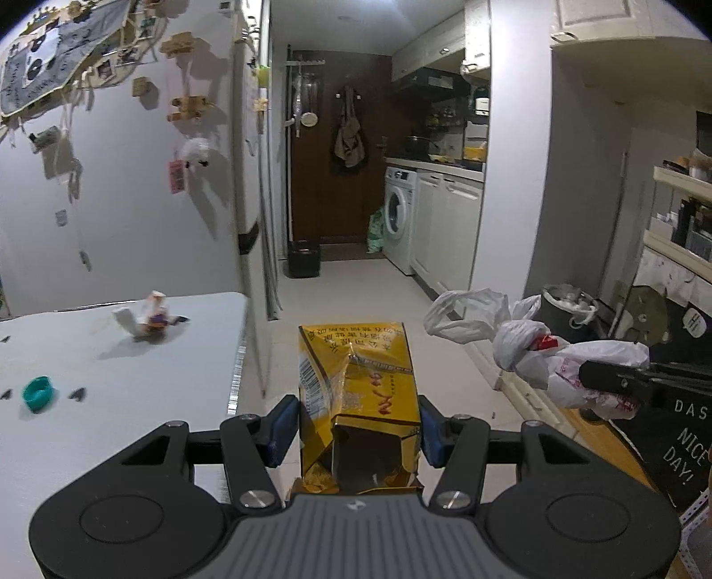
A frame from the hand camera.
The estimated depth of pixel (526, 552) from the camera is 4cm.
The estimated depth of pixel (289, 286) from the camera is 238cm.
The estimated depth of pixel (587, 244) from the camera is 109cm.
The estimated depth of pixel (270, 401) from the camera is 134cm.
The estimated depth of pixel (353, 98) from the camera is 250cm.
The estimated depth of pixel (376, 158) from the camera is 282cm.
